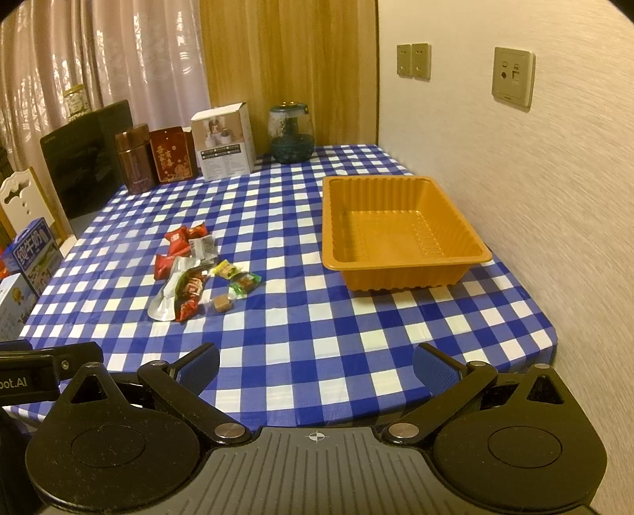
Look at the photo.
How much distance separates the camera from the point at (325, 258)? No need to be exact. 35 centimetres
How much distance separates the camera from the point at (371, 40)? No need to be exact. 67 centimetres
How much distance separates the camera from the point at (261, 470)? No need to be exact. 5 centimetres
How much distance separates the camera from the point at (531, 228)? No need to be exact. 34 centimetres
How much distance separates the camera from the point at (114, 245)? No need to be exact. 53 centimetres
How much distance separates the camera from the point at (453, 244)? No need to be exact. 41 centimetres
